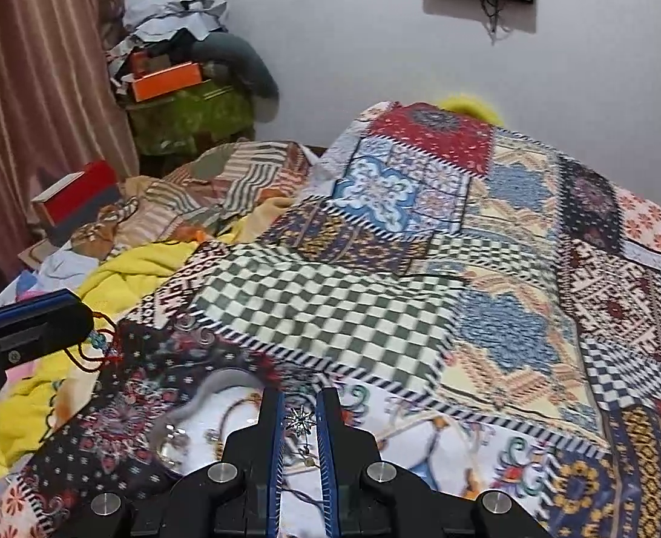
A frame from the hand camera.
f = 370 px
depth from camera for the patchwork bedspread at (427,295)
Around 0.371 metres.
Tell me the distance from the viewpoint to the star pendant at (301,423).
Around 0.275 metres.
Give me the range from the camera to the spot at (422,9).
I'd estimate 1.127 metres.
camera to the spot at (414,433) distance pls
Close to 0.246 metres.
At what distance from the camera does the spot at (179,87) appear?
Estimated at 1.317 metres.
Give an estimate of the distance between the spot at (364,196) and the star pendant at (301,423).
Estimated: 0.397 metres.
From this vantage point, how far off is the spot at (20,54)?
The depth is 1.035 metres.
